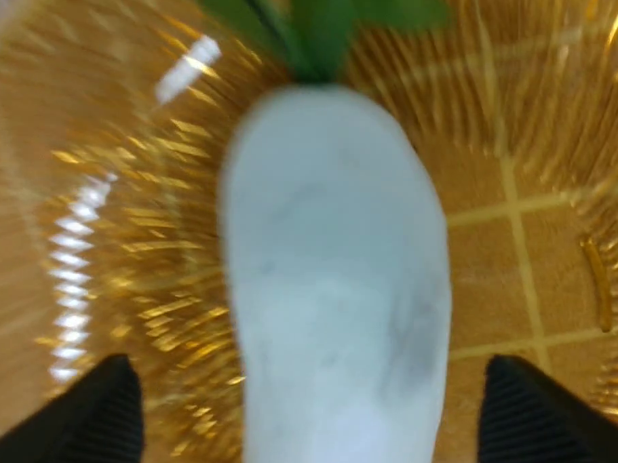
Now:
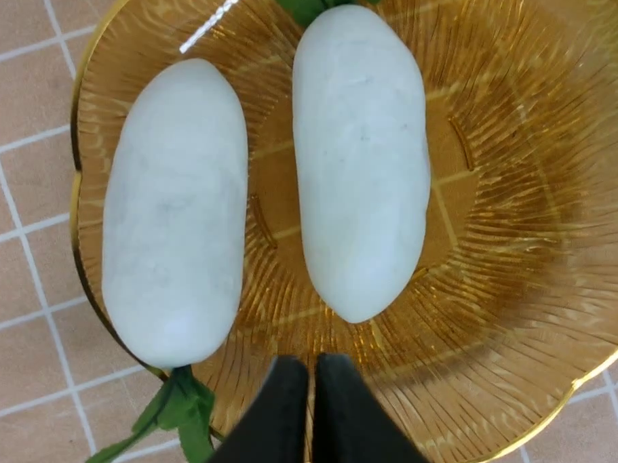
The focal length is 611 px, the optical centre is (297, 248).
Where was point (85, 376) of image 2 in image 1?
out of view
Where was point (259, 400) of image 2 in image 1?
on the gripper
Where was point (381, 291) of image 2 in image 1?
out of view
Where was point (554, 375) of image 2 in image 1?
out of view
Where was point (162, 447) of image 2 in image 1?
out of view
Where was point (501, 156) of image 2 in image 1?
out of view
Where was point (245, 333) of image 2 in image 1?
out of view
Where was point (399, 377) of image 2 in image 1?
out of view
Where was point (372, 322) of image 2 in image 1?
out of view
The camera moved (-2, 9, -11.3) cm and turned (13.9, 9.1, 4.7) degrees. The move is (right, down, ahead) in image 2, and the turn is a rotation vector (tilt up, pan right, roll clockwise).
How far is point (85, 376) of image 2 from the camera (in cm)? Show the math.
Match in image 1: out of view, so can't triangulate
Estimated depth ≈ 28.7 cm
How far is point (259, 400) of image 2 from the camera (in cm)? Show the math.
Match in image 1: it moves with the camera, so can't triangulate
Estimated depth ≈ 9.5 cm
